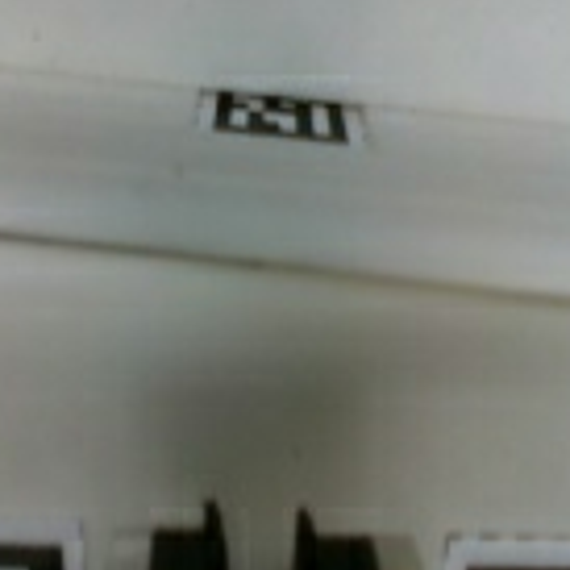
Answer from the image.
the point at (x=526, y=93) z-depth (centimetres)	10.5
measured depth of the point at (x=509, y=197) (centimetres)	8.9
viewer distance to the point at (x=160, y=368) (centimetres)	8.5
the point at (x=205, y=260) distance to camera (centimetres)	8.3
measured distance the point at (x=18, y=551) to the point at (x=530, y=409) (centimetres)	6.9
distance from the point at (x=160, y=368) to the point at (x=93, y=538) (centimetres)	1.8
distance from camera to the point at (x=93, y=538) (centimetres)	9.0
